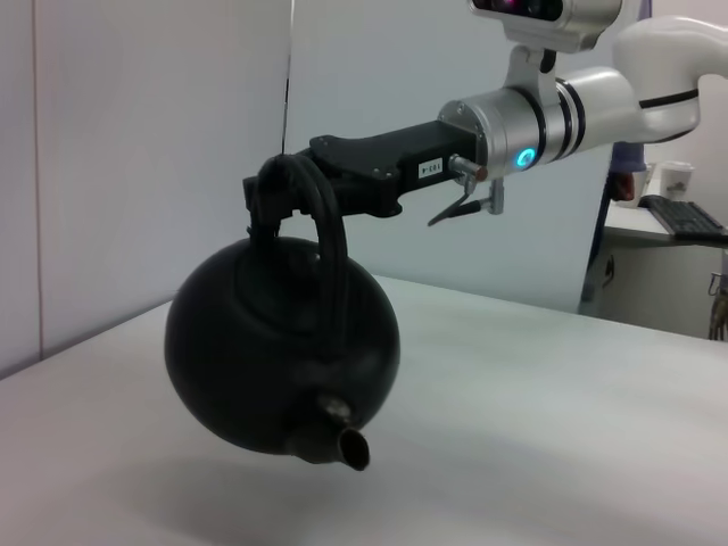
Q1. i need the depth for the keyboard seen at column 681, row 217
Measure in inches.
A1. Its depth is about 84.4 in.

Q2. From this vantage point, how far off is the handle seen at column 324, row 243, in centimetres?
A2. Close to 33.5 cm.

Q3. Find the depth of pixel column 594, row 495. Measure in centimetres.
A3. 45.5 cm, roughly.

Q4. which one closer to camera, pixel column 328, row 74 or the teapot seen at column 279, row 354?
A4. The teapot seen at column 279, row 354, it seems.

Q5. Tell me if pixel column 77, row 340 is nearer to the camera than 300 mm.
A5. no

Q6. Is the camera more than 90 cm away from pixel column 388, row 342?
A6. no

